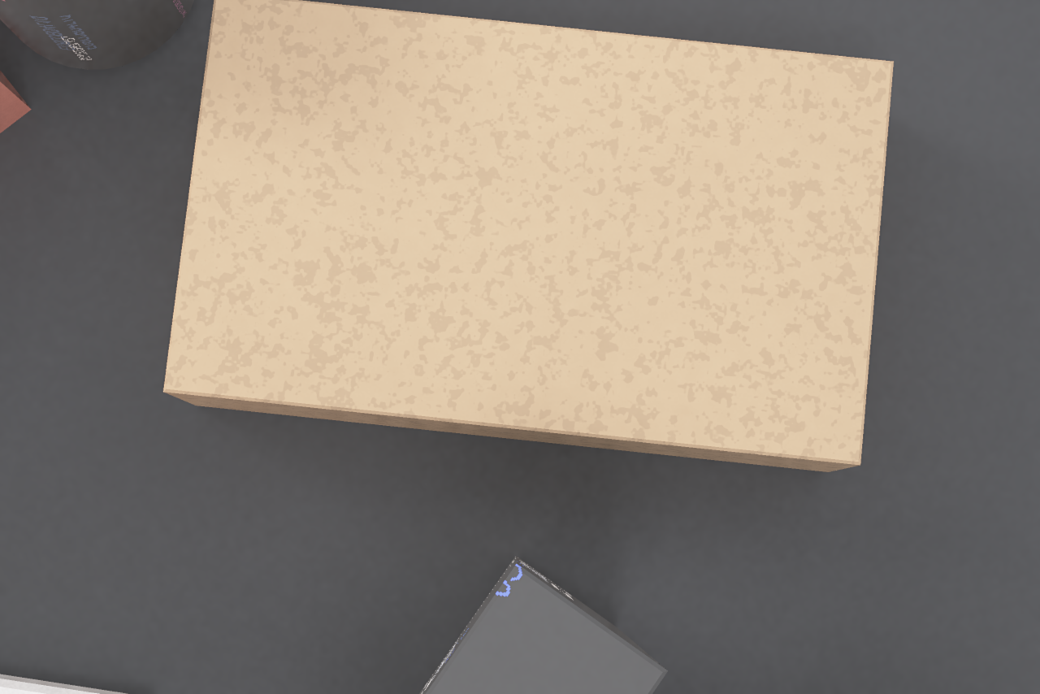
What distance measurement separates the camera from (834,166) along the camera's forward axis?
1.519ft

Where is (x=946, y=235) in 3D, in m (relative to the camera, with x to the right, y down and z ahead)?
(0.129, -0.034, 0.510)

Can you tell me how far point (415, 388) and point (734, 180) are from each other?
10.4 cm

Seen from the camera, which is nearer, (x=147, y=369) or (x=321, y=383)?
(x=321, y=383)

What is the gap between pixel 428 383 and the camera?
17.94 inches

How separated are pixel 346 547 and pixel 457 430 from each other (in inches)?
1.94

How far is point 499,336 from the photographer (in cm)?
45.7

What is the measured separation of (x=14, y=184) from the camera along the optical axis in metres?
0.511

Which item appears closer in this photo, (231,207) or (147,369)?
(231,207)

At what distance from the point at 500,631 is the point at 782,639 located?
187 millimetres

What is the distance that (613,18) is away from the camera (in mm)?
517

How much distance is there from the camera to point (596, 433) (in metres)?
0.454

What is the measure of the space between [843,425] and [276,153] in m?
0.171

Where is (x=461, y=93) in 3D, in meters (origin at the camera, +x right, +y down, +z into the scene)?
(-0.016, -0.070, 0.465)

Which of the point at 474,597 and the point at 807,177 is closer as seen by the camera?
the point at 807,177

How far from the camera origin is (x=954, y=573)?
1.636 ft

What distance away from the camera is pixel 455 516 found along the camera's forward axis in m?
0.500

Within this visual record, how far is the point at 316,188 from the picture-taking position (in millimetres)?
462

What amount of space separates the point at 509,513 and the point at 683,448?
6.3cm

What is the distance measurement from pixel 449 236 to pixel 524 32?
60 millimetres

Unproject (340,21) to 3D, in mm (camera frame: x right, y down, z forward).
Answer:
(-50, -90, 467)
